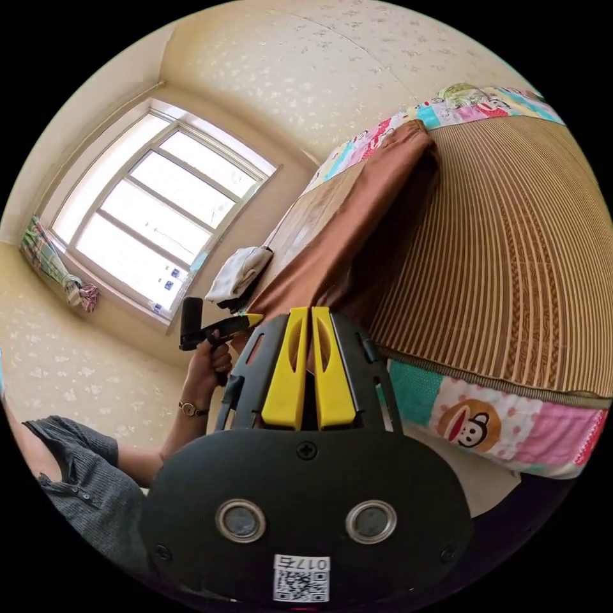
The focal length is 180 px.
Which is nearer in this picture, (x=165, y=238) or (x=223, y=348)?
(x=223, y=348)

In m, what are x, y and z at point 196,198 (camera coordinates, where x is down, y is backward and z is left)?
(-1.100, -1.319, 1.053)

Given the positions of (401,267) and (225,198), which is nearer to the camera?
(401,267)

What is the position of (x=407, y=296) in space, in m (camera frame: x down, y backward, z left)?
(-0.021, -0.206, -0.131)

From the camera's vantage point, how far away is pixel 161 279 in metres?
1.227

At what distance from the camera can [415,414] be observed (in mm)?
147

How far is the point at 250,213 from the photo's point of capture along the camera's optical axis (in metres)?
1.440

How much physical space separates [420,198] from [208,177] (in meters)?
1.962

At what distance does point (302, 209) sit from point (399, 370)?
929 millimetres

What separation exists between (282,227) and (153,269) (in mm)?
1228

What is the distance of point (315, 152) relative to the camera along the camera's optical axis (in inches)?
53.98

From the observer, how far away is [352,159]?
2.441 ft

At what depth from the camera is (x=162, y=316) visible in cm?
121.3

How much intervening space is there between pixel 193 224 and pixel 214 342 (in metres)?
1.617

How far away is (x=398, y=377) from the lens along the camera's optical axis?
171 millimetres

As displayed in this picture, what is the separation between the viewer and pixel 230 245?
140.7 cm

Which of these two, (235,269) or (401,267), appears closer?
(401,267)

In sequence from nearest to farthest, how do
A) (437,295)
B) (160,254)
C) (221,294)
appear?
(437,295), (221,294), (160,254)

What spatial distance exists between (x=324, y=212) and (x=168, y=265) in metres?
1.422

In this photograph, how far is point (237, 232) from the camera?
1418 millimetres

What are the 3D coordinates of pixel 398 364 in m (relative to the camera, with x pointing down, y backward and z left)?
(0.057, -0.176, -0.103)

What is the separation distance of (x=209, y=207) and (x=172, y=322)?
1.127 metres

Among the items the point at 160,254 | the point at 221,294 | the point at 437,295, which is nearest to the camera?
the point at 437,295
